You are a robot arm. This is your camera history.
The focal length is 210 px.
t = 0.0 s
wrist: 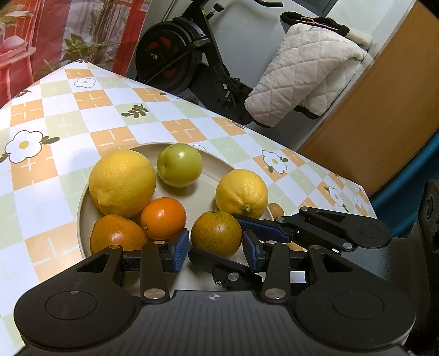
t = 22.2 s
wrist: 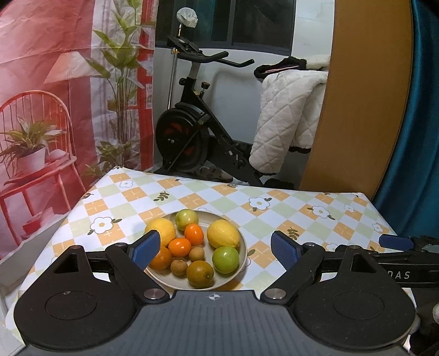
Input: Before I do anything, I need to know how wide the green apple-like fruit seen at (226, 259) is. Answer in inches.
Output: 1.8
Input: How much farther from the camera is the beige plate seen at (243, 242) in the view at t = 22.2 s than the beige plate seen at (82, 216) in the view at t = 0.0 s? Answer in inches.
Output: 9.4
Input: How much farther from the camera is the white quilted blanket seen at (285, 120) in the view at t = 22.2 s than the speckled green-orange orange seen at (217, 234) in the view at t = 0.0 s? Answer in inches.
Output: 25.6
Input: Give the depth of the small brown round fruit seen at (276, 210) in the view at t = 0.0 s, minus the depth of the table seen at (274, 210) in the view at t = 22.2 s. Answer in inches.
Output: -10.3
